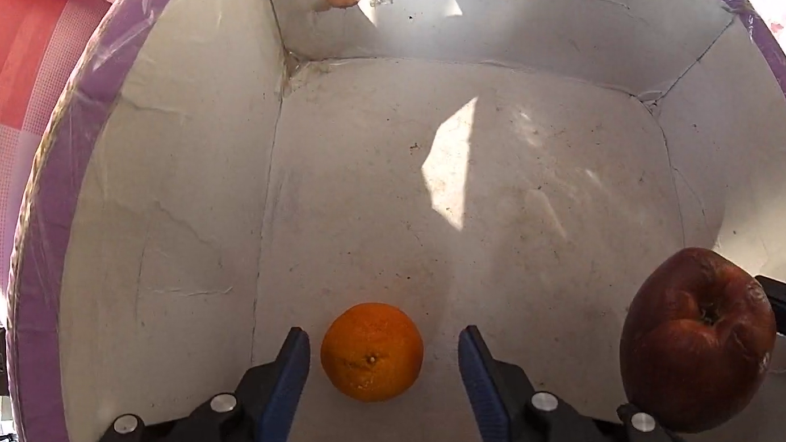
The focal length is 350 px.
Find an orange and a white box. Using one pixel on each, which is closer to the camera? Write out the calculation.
Orange: pixel (371, 351), depth ≈ 11.9 cm
White box: pixel (160, 194), depth ≈ 8.3 cm
Comparison: 8.3 < 11.9
Answer: white box
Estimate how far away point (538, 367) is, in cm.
14.5
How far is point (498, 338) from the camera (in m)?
0.148
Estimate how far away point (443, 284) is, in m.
0.154
